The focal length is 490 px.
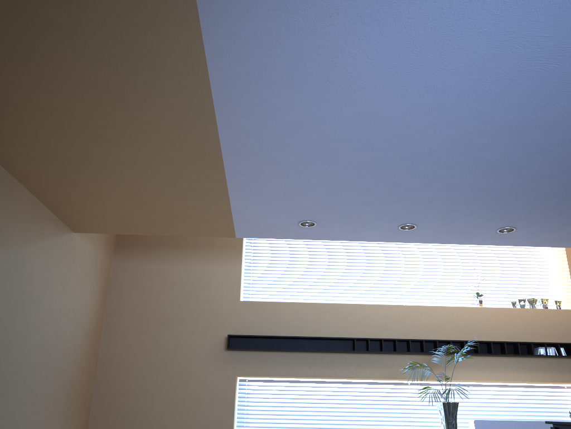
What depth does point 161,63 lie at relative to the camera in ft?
10.5

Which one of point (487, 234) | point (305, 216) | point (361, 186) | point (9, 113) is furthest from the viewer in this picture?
point (487, 234)

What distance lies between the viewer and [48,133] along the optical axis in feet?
13.3

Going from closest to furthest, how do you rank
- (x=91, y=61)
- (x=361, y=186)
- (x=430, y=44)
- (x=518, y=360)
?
(x=430, y=44) → (x=91, y=61) → (x=361, y=186) → (x=518, y=360)

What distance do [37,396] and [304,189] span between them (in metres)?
3.76

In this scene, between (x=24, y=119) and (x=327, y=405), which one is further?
(x=327, y=405)

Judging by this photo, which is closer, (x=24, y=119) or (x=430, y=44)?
(x=430, y=44)

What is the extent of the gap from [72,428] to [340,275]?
15.1 ft

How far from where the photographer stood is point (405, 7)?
107 inches

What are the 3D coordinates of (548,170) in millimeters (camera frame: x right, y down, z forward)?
(2398, -518, 4509)

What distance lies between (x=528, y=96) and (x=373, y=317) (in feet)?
16.4

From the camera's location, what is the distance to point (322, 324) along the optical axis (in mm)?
7783

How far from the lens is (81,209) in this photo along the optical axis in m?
5.63

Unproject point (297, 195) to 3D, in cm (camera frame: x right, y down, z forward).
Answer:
(12, -34, 513)

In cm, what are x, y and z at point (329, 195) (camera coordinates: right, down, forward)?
(45, -33, 513)

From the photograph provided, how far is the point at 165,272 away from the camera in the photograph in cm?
797

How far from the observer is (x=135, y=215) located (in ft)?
19.0

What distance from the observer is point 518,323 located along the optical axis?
7912mm

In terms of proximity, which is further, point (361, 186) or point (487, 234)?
point (487, 234)

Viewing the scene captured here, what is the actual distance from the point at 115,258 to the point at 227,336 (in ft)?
7.31

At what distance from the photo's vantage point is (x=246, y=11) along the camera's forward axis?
2.76 meters

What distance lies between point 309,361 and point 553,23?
5.87m

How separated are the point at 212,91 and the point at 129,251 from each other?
5.20 m
